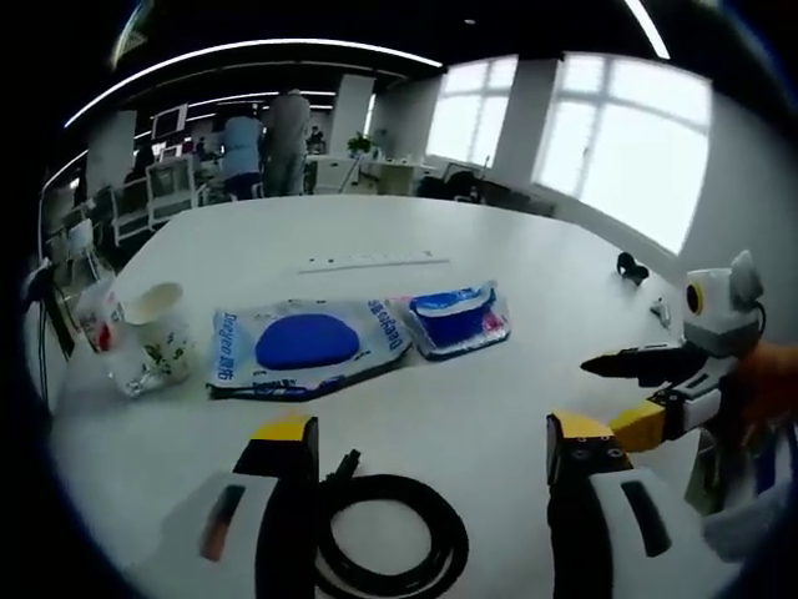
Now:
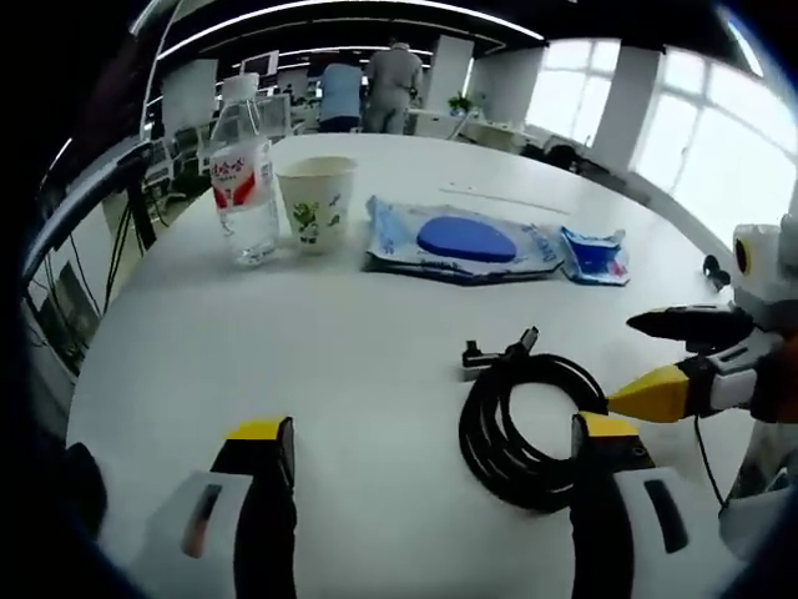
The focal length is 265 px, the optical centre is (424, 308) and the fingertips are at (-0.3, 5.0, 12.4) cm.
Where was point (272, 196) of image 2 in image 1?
[129, 334]
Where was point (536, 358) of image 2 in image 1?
[363, 479]
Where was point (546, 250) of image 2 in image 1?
[392, 334]
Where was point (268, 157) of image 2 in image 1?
[115, 304]
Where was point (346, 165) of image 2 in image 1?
[174, 298]
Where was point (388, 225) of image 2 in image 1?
[231, 341]
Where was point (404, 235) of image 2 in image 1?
[246, 350]
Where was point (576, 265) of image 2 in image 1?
[430, 342]
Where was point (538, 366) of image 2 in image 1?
[368, 485]
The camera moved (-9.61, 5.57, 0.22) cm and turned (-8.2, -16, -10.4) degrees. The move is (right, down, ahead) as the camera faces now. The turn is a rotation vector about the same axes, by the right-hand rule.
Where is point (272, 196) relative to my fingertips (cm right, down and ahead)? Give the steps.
Same point in image 1: (129, 334)
Lens distortion: too large to triangulate
Depth by eye ≈ 19.0 cm
Right of the camera ≈ -13.4 cm
Down from the camera ≈ -9.8 cm
From the fingertips = (right, down, depth) − fingertips = (-13.4, -9.8, 19.0) − (-0.3, 5.0, 12.4) = (-13.1, -14.8, 6.6) cm
Between the fingers? no
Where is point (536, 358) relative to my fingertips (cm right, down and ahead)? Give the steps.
Same point in image 1: (363, 479)
Lens distortion: too large to triangulate
Depth by eye ≈ 17.5 cm
Right of the camera ≈ 8.1 cm
Down from the camera ≈ 3.6 cm
From the fingertips = (right, down, depth) − fingertips = (8.1, 3.6, 17.5) − (-0.3, 5.0, 12.4) = (8.4, -1.4, 5.1) cm
Between the fingers? no
